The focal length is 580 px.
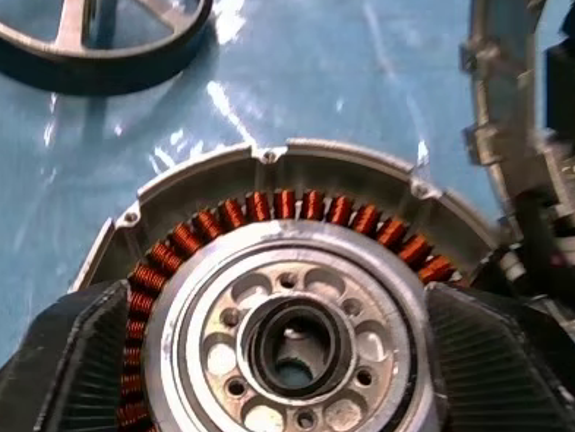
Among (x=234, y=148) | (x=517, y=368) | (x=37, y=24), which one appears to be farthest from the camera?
(x=37, y=24)

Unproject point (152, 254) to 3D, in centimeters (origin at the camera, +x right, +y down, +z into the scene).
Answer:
(-2.9, 0.8, 12.2)

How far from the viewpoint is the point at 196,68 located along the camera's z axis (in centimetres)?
18.6

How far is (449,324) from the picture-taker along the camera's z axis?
103mm

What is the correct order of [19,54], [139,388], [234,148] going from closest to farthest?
1. [139,388]
2. [234,148]
3. [19,54]

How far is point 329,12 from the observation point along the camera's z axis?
202 millimetres

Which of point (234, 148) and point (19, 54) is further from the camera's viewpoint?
point (19, 54)

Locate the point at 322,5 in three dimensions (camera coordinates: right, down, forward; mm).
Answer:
(12, -72, 204)

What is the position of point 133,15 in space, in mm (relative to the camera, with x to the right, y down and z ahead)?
(-53, -69, 196)

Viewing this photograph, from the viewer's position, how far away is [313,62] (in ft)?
0.621

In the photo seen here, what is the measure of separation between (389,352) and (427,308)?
0.039ft

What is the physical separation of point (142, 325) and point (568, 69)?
8.9 centimetres

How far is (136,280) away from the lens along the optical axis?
0.120 m

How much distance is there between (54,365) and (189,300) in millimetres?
51

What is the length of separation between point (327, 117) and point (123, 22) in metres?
0.078

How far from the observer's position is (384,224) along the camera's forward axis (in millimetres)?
131

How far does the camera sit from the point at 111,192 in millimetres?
159

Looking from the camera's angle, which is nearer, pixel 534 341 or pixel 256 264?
pixel 534 341

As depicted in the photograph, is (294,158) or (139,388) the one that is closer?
(139,388)

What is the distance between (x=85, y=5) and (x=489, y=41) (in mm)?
116

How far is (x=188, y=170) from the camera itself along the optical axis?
126 millimetres

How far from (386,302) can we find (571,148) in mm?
43

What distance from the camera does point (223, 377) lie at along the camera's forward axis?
0.359 feet
